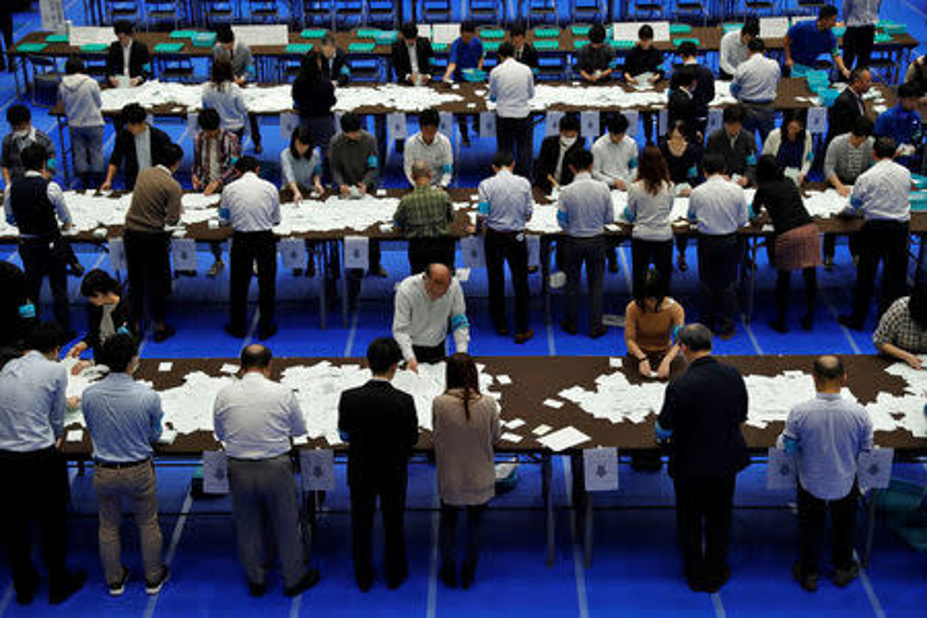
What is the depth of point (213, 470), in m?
6.92
